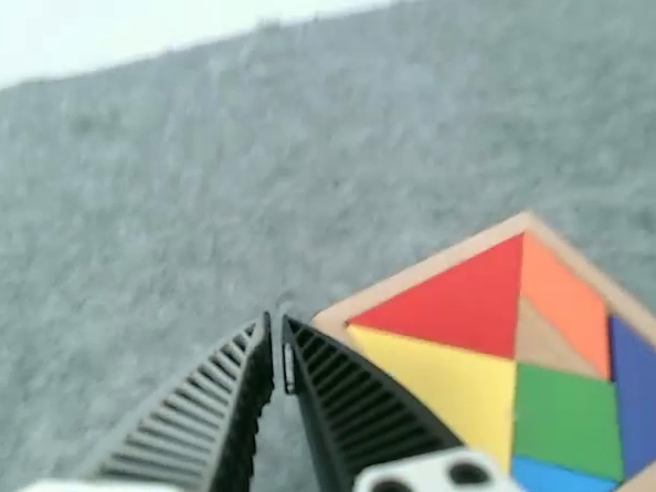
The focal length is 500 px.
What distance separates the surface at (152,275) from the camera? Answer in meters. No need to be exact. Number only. 0.22
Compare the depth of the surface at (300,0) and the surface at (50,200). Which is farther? surface at (300,0)
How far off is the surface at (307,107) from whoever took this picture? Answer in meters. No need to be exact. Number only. 0.29
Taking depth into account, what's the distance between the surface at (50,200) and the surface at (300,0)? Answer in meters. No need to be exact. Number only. 0.23
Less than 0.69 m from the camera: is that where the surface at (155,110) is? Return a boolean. True
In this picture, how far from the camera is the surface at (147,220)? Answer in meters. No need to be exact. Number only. 0.24
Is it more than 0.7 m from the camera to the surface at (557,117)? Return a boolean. False
